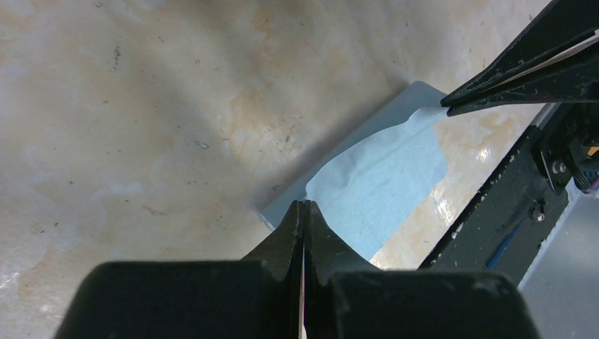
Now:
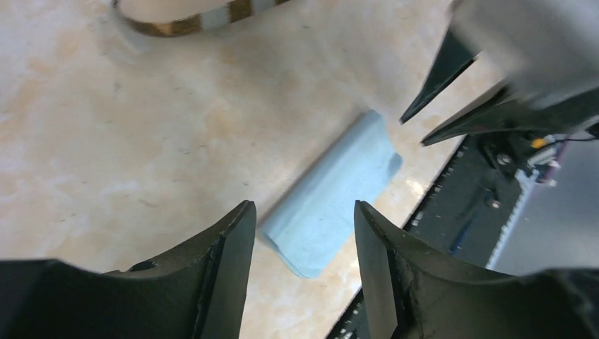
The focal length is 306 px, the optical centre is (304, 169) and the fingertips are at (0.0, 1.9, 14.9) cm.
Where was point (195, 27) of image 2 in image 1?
out of view
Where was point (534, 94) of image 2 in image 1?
out of view
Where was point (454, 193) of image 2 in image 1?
[499, 203]
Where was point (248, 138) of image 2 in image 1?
[282, 131]
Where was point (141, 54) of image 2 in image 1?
[150, 10]
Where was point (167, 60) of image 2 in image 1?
[183, 19]
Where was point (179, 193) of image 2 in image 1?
[193, 198]
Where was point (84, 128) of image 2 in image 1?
[72, 109]
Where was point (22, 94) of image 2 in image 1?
out of view
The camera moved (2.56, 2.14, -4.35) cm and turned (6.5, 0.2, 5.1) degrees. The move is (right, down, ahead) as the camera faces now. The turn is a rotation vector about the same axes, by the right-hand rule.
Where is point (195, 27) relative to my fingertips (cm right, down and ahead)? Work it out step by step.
Same point in image 1: out of view, so can't triangulate
Depth by eye ≈ 15.6 cm
Right of the camera = (x - centre x) · depth / focal length = (195 - 304) · 15.6 / 306 = -5.6 cm
Down from the camera = (y - centre y) · depth / focal length = (27 - 169) · 15.6 / 306 = -7.2 cm
Offset = (right, down, depth) - fingertips = (-5.6, -7.2, 15.6) - (0.0, 1.9, 14.9) = (-5.6, -9.1, 0.7) cm
Would the fingertips close on that exact spot? no
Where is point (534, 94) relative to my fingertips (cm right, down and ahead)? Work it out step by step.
Same point in image 1: out of view, so can't triangulate
Depth by eye ≈ 12.9 cm
Right of the camera = (x - centre x) · depth / focal length = (534 - 304) · 12.9 / 306 = 9.7 cm
Down from the camera = (y - centre y) · depth / focal length = (94 - 169) · 12.9 / 306 = -3.2 cm
Offset = (right, down, depth) - fingertips = (9.7, -3.2, 12.9) - (0.0, 1.9, 14.9) = (9.7, -5.1, -2.0) cm
Would the fingertips close on that exact spot? no
